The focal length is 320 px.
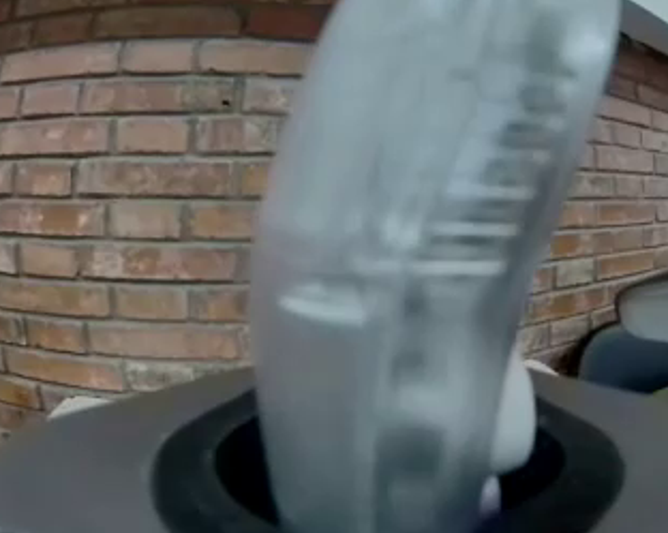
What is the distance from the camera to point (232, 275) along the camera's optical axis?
0.45 metres

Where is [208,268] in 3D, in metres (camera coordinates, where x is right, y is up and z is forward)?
(-0.172, -0.006, 0.442)

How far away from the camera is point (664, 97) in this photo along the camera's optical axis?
49.0 cm

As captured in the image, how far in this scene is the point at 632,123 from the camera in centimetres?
48.8

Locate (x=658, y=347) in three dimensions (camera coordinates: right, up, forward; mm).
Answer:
(688, -219, 508)

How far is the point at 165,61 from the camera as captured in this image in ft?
1.23

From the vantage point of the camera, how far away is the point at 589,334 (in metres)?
0.56

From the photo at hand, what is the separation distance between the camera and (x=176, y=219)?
1.391ft

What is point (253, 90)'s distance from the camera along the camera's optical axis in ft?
1.31

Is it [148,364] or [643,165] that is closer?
[148,364]

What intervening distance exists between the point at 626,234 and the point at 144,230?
897 mm

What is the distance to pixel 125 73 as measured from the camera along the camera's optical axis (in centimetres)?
37.2

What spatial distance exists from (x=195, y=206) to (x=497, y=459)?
439 millimetres

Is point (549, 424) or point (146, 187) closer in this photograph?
point (549, 424)

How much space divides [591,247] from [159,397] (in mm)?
710

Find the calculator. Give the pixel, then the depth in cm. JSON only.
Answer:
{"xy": [431, 277], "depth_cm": 5.5}

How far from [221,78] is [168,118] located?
0.09 meters

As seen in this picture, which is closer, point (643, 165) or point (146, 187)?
point (146, 187)
